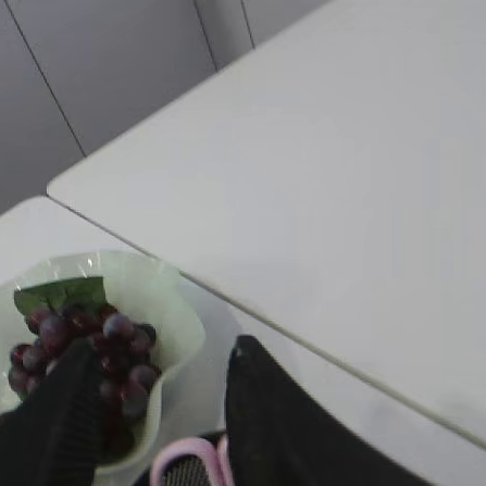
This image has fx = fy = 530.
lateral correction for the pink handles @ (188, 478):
right
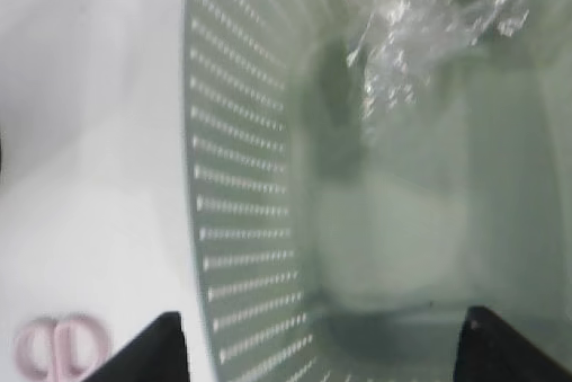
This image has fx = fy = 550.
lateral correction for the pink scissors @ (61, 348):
left
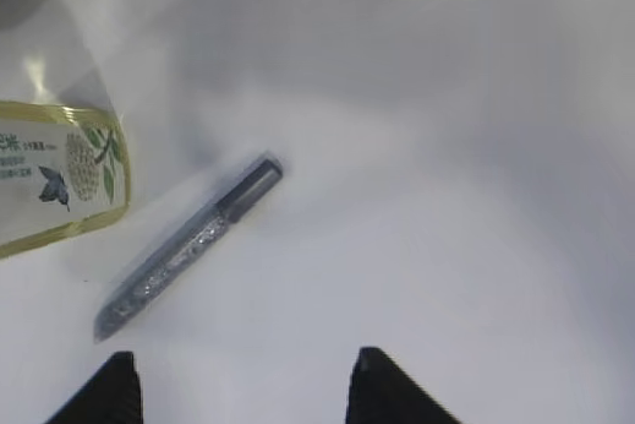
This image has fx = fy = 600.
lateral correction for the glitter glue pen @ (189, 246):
left
